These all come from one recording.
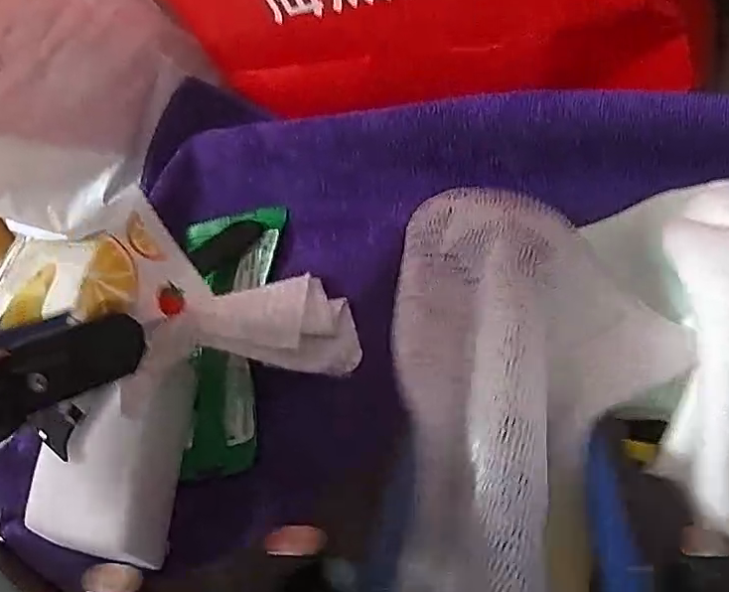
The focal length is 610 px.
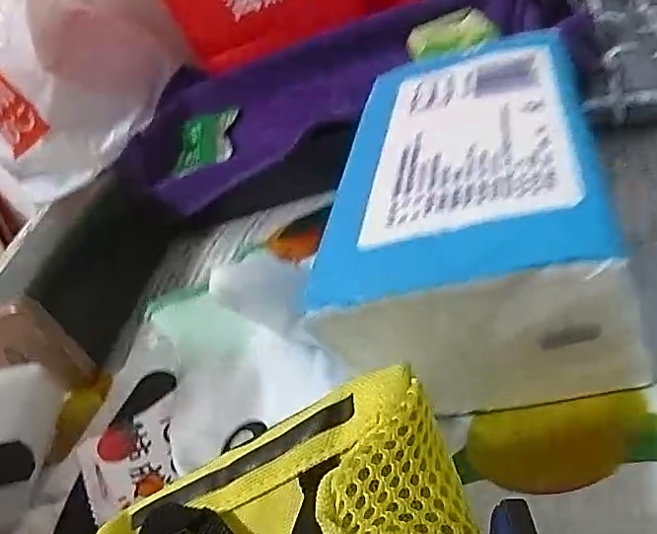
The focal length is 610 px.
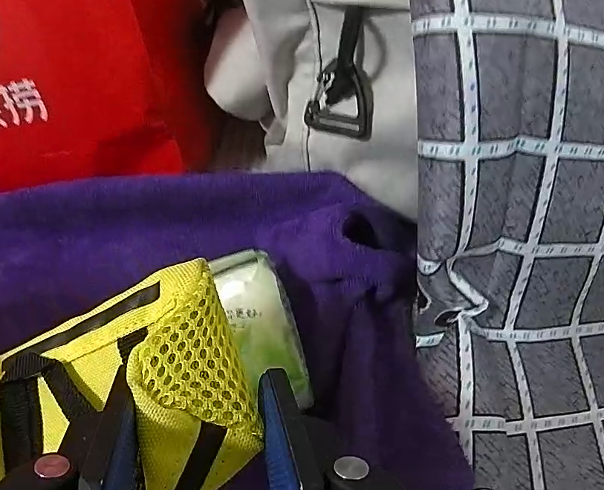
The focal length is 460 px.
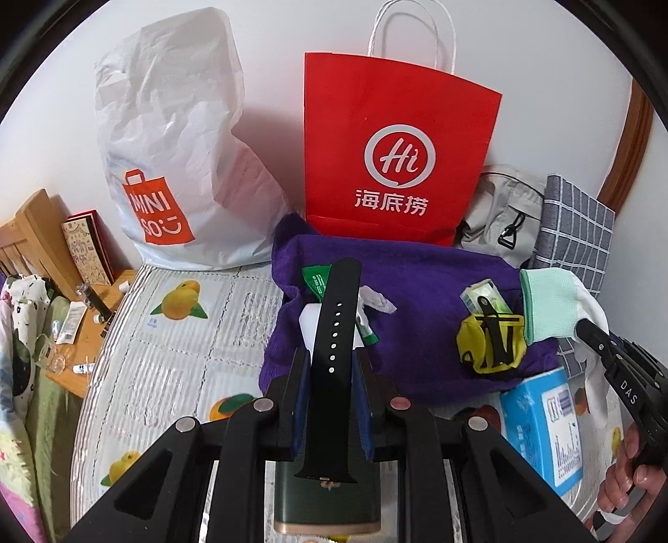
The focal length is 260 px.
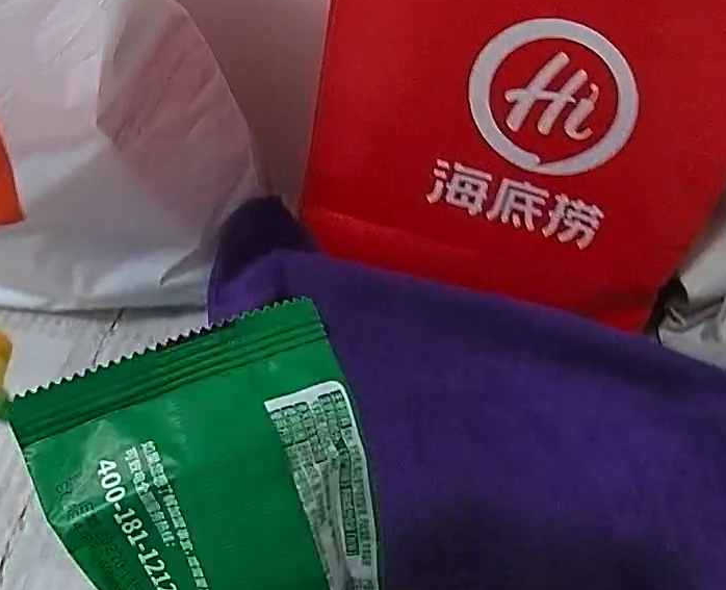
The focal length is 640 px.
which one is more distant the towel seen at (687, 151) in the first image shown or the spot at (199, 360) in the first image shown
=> The spot at (199, 360) in the first image shown, it's more distant.
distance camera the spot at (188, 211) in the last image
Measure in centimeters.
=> Roughly 30.9cm.
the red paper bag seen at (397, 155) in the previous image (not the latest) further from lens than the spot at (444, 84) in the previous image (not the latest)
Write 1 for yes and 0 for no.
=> 1
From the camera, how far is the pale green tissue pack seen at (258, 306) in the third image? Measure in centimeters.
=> Its depth is about 19.3cm.
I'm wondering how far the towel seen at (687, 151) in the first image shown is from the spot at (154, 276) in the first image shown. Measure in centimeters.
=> My estimate is 17.3cm.
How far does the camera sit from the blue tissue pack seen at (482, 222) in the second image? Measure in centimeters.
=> The camera is 15.8cm from the blue tissue pack seen at (482, 222) in the second image.
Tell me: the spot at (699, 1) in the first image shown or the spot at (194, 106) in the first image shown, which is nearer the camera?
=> The spot at (699, 1) in the first image shown is nearer.
